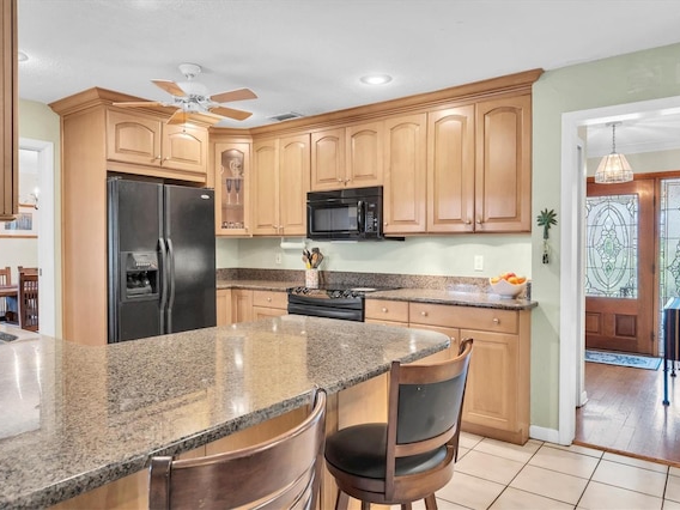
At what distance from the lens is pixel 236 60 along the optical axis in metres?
3.02

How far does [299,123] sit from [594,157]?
147 inches

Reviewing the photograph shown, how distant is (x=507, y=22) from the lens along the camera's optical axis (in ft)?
8.40

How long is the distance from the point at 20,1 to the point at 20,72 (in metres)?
1.07

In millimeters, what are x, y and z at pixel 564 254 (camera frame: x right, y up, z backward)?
(1415, 4, -3207)

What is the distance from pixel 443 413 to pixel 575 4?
205 cm

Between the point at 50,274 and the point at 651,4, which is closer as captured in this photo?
the point at 651,4

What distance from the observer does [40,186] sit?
394 centimetres

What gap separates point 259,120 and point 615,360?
4.41m

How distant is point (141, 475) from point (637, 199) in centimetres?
603

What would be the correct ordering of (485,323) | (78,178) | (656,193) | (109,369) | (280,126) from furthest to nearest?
(656,193)
(280,126)
(78,178)
(485,323)
(109,369)

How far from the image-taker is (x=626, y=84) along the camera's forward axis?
301 cm

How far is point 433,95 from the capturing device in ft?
12.0

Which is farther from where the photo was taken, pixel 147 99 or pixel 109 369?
pixel 147 99

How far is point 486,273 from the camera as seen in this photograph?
3.84 meters

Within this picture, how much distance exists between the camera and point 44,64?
119 inches

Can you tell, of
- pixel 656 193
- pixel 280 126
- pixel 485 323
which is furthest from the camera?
pixel 656 193

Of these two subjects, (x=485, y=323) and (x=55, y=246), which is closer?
(x=485, y=323)

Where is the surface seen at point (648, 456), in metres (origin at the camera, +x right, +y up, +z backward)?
(1.79, -1.17, -2.97)

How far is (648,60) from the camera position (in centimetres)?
294

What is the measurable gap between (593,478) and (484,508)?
2.42 ft

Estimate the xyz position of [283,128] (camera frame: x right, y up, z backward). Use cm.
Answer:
(-52, 114, -454)

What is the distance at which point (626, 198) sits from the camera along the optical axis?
5.75 metres
